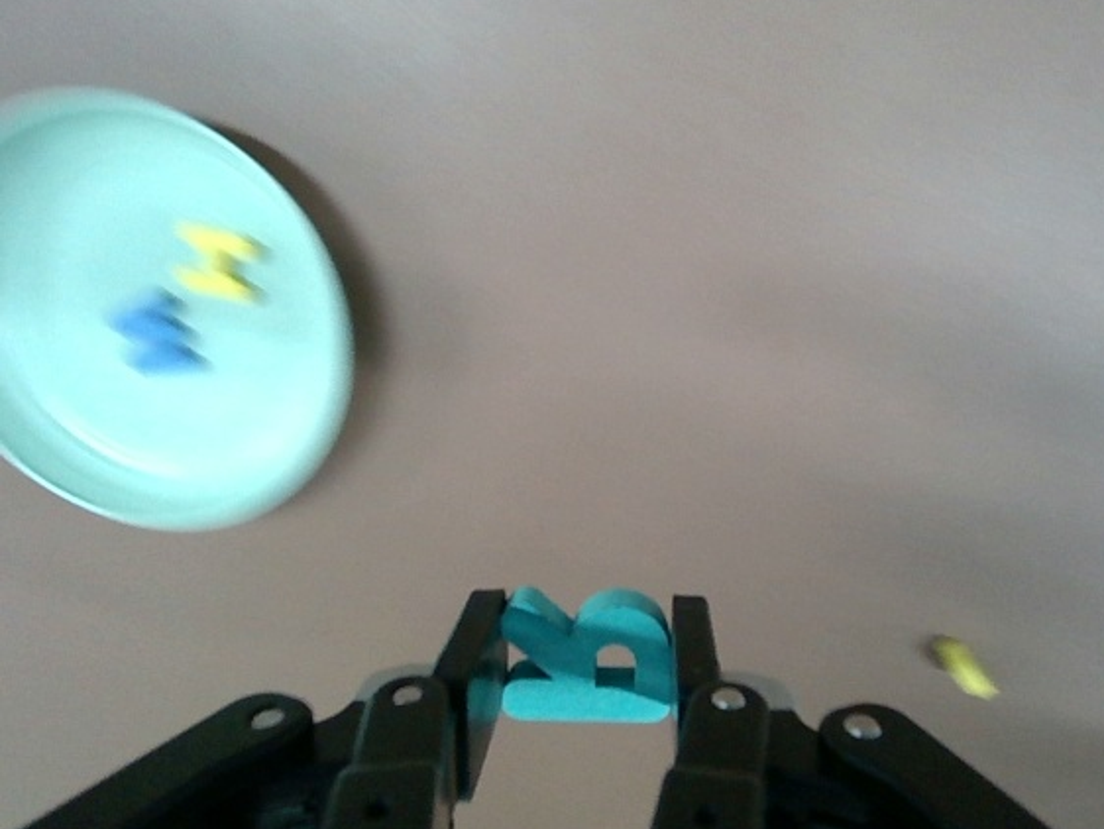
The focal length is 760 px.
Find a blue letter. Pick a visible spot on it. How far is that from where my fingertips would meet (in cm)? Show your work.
Where the fingertips would meet: pixel (586, 659), depth ≈ 16.4 cm
Blue letter: pixel (158, 334), depth ≈ 36.0 cm
Ahead = object depth - fingertip depth = 36.0 - 16.4 = 19.6 cm
Right of the fingertips ≈ -21.7 cm
Down from the fingertips ≈ -8.0 cm
Distance = sqrt(ahead^2 + right^2 + down^2) = sqrt(19.6^2 + (-21.7)^2 + (-8.0)^2) = 30.3 cm
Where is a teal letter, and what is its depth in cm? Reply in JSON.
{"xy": [590, 657], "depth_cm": 14.7}
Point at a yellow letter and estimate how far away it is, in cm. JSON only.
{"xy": [219, 260], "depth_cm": 34.8}
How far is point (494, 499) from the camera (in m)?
0.39
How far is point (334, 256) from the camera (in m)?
0.35
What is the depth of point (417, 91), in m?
0.33
